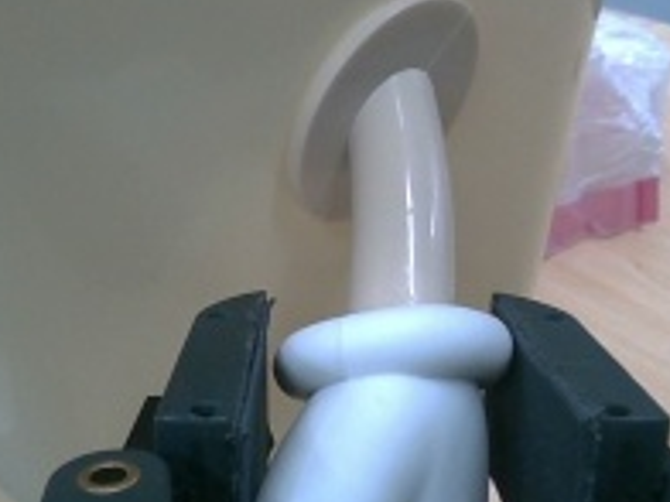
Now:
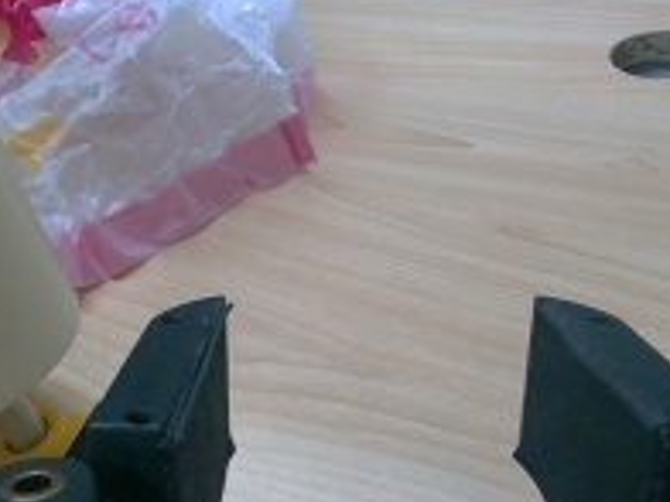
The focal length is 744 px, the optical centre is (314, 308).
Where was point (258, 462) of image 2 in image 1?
out of view
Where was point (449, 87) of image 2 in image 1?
out of view
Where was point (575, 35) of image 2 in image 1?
out of view
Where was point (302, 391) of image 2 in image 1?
hidden
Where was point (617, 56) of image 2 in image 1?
out of view
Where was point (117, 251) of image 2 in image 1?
hidden
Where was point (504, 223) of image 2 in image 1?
out of view
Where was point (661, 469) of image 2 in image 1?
on the gripper
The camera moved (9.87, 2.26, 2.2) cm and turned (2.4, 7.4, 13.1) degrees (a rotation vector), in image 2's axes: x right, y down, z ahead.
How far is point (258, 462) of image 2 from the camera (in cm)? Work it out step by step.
In image 1: out of view, so can't triangulate
Depth ≈ 25.4 cm
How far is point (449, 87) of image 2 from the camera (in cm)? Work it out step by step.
In image 1: out of view, so can't triangulate
Depth ≈ 39.8 cm
